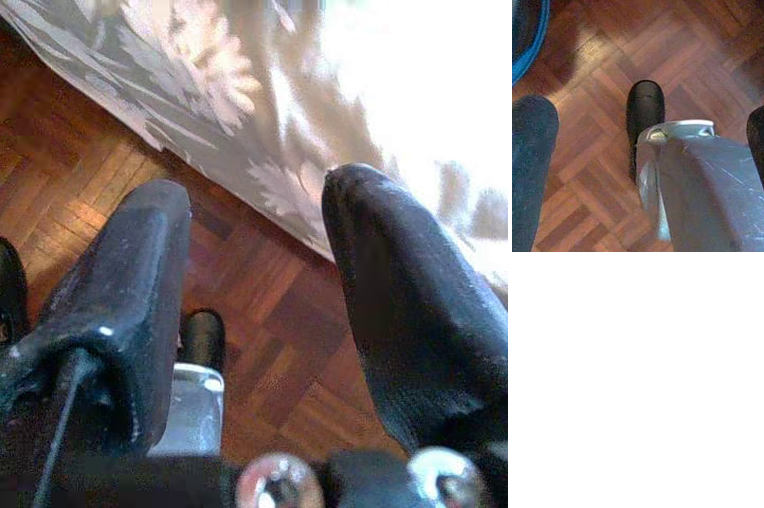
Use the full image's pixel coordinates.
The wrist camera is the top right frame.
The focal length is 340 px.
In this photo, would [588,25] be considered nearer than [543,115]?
No

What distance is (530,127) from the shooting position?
0.257 feet

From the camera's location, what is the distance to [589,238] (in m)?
0.648

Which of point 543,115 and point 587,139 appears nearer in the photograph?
point 543,115

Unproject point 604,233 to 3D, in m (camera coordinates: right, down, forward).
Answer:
(-0.064, 0.203, 0.649)

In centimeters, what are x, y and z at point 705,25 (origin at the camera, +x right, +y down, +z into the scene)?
(12.7, -18.9, 61.8)

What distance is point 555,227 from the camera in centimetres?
64.3

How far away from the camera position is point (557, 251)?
64.8 centimetres

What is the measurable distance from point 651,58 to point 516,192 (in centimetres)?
57.3

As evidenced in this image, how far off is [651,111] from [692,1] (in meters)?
0.222

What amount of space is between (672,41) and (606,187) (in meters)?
0.302

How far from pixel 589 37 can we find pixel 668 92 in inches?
7.07

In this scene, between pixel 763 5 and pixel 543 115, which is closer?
pixel 543 115

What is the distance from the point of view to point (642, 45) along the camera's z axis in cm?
61.5

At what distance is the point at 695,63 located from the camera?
2.048 ft

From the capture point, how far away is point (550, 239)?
2.114 ft

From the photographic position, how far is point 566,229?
0.645m
